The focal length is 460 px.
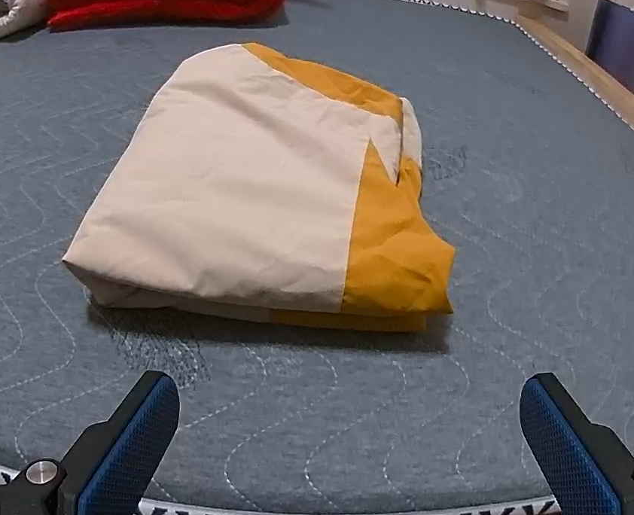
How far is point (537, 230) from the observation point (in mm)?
498

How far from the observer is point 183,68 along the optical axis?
1.681 ft

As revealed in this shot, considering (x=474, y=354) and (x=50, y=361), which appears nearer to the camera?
(x=50, y=361)

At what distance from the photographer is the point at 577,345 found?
1.222 ft

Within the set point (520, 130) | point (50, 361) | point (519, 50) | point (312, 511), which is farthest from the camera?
point (519, 50)

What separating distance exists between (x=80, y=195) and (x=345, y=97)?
1.039 ft

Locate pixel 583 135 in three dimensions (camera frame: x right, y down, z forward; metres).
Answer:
(0.489, -0.224, 0.732)

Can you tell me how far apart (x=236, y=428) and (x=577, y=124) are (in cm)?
81.4

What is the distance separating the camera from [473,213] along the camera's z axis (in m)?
0.506

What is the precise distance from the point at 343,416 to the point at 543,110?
0.751 m

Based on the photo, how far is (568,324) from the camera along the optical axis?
39.1 centimetres

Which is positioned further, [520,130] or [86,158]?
[520,130]

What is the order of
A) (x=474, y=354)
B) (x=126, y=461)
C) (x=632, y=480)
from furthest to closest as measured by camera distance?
(x=474, y=354) > (x=126, y=461) > (x=632, y=480)

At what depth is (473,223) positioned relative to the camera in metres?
0.493

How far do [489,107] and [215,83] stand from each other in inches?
20.05

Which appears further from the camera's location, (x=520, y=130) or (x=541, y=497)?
(x=520, y=130)

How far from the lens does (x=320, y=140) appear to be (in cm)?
42.7

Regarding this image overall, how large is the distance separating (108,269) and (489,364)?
0.304 meters

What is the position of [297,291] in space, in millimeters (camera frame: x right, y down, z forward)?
(-13, 23, 318)

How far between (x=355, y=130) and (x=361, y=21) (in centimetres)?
78.0

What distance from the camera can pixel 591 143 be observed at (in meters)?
0.713

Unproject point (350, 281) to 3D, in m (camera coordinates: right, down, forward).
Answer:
(0.023, 0.017, 0.319)

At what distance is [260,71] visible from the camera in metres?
0.491
